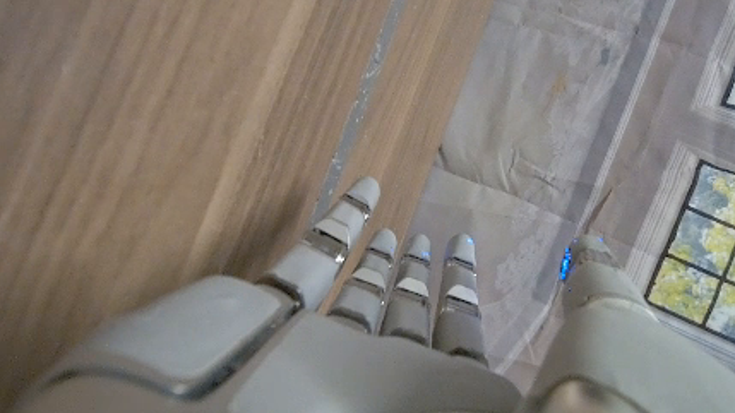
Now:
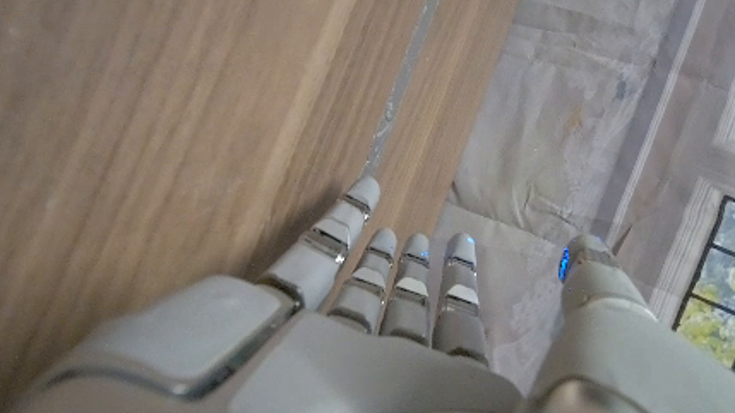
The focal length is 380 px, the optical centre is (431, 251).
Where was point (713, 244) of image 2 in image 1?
[688, 206]
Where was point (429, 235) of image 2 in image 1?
[416, 197]
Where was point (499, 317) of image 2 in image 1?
[484, 278]
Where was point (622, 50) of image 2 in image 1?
[607, 16]
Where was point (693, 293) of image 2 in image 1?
[668, 253]
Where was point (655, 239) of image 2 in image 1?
[633, 201]
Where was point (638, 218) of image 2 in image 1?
[618, 181]
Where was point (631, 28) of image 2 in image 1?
out of view
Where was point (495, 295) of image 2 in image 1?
[481, 256]
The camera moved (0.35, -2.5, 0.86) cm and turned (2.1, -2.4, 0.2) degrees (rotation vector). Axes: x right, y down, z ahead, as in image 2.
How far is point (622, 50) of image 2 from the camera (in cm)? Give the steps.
Match in image 1: (607, 16)
Lens distortion: small, but non-square pixels can throw off triangulation
Depth ≈ 45.2 cm
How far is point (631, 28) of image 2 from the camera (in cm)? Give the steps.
Match in image 1: out of view, so can't triangulate
Depth ≈ 45.3 cm
